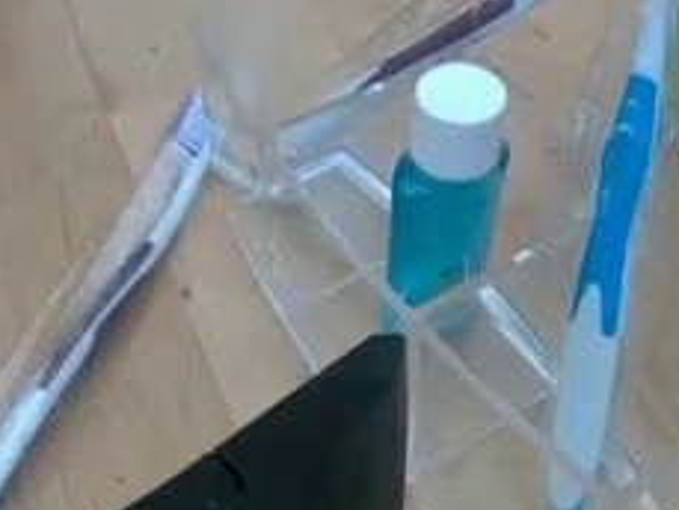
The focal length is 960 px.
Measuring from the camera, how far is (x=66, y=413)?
0.935ft

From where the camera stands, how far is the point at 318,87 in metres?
0.37

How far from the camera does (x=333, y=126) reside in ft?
1.15

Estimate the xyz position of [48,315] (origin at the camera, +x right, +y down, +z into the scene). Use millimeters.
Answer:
(-87, 18, 306)

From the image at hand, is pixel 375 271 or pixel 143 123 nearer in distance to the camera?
pixel 375 271

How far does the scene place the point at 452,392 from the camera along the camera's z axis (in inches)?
11.23

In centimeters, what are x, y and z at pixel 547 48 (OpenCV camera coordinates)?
(8.7, -8.6, 38.9)

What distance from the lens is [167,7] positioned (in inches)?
15.98

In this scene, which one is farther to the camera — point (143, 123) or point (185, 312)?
point (143, 123)

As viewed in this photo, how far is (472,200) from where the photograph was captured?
24.9 cm

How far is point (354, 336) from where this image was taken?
11.79 inches

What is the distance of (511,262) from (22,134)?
0.18m

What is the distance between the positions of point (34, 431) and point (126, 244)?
68 mm

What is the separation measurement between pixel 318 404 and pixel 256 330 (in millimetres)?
218

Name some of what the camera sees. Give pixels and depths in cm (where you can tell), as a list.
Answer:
- teal white-capped tube (449, 203): 25.0 cm
- clear plastic container (493, 407)
- blue toothbrush (618, 232): 20.2 cm

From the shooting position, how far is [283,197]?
33.7 cm

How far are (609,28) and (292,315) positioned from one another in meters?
0.20
